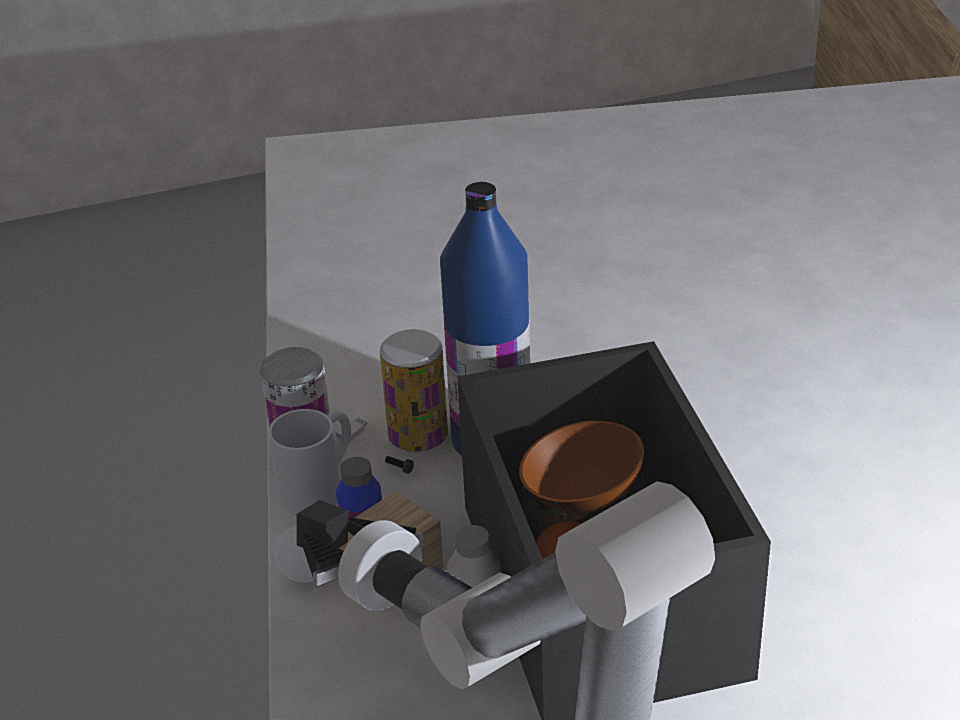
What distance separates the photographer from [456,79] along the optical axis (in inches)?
156.31

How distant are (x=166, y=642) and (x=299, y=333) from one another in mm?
981

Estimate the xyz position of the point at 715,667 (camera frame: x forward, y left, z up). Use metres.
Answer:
(1.383, -0.209, -0.272)

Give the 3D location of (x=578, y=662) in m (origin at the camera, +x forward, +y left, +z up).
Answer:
(1.335, -0.084, -0.259)

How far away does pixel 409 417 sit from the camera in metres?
1.651

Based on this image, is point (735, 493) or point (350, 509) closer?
point (735, 493)

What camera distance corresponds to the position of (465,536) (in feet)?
4.581

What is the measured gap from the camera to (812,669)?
141.5 centimetres

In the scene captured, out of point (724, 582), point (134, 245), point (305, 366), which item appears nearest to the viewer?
point (724, 582)

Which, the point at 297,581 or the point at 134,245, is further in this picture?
the point at 134,245

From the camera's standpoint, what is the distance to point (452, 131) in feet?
7.440

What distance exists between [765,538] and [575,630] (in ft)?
0.581

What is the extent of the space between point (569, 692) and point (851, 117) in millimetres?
1195

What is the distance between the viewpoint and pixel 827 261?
6.408 feet

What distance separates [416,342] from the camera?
1.639 m

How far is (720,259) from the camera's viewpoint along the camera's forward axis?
1.966 m

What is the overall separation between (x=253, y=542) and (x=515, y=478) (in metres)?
1.346
